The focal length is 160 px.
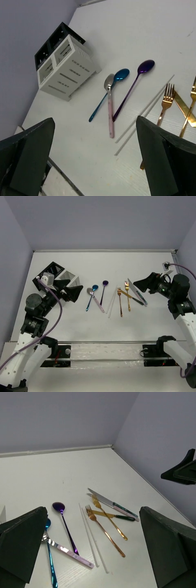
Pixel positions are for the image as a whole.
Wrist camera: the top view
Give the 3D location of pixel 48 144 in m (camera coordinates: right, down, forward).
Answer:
(-0.040, 0.037, 0.130)

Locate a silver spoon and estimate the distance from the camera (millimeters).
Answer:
[110,107], 478 millimeters

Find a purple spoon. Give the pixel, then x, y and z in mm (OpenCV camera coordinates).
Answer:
[146,66], at (132, -85, 439)

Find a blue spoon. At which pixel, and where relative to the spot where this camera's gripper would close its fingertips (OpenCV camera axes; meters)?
(121, 74), offset (0.075, -0.090, 0.341)

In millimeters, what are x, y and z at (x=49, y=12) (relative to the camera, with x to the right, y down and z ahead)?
(-243, -429, 810)

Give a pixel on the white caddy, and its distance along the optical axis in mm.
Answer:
(68, 67), 521 mm

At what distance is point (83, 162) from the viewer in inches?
19.08

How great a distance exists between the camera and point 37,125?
0.116 m

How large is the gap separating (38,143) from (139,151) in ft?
1.059

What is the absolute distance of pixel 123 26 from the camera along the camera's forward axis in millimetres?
575

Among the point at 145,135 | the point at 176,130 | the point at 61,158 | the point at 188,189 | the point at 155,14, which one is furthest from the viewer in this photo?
the point at 61,158

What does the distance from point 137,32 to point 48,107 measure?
478 millimetres

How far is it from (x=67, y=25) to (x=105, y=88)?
1.826ft

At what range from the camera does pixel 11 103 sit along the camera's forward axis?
798 millimetres

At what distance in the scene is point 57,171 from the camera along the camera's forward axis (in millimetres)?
541

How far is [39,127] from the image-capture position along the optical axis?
114 millimetres

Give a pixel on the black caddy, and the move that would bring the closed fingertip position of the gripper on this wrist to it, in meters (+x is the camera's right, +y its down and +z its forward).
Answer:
[51, 43], offset (-0.175, -0.231, 0.472)

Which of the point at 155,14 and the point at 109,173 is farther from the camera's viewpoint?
the point at 155,14

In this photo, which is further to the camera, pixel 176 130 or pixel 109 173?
pixel 109 173

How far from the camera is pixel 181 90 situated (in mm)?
367

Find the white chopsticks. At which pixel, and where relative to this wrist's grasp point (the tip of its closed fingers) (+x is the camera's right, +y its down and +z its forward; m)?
[145,107], offset (0.123, 0.005, 0.262)

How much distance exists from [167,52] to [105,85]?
204mm

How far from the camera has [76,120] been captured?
0.570 meters
